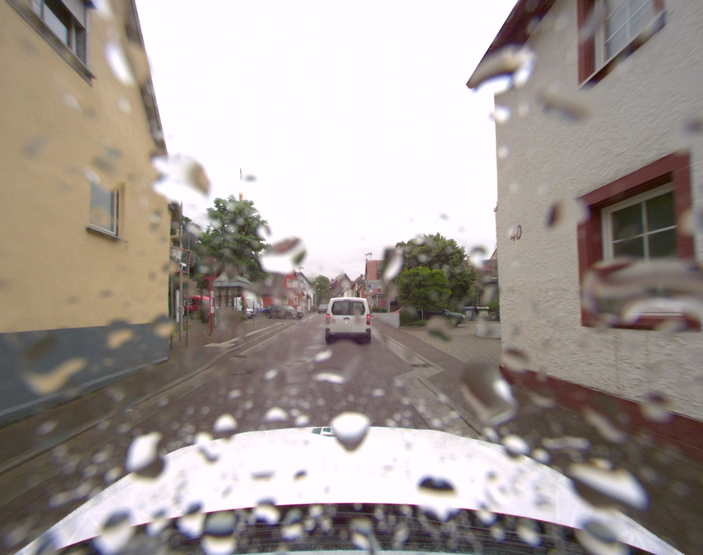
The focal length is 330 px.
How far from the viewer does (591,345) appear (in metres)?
4.18

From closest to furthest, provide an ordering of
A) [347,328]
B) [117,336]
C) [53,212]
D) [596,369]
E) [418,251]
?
[596,369], [53,212], [117,336], [347,328], [418,251]

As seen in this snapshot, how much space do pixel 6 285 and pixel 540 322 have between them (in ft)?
23.9

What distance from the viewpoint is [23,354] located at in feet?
13.6

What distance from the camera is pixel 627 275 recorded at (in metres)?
4.25

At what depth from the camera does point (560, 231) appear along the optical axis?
4746 mm

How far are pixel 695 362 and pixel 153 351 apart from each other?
29.4 feet

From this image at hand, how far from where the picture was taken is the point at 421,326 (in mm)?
19582

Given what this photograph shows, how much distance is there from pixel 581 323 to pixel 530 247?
1.50 metres

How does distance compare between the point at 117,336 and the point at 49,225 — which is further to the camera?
the point at 117,336

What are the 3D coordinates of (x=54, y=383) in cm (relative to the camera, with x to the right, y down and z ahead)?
(-439, 154, 462)

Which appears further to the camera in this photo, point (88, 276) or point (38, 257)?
point (88, 276)

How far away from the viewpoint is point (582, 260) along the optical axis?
4402 mm

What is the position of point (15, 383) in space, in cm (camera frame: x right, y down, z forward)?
(-430, 134, 397)

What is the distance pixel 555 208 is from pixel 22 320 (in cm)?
734

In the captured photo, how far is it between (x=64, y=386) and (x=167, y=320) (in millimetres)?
3643

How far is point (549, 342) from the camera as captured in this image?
4.97 metres

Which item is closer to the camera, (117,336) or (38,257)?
(38,257)

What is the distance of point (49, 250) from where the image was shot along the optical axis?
15.1 feet

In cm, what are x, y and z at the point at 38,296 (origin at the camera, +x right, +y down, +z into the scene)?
(-436, 26, 442)

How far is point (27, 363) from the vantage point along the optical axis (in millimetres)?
4154

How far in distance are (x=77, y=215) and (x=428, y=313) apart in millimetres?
19279

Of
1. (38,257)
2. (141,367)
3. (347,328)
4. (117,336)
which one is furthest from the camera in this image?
(347,328)
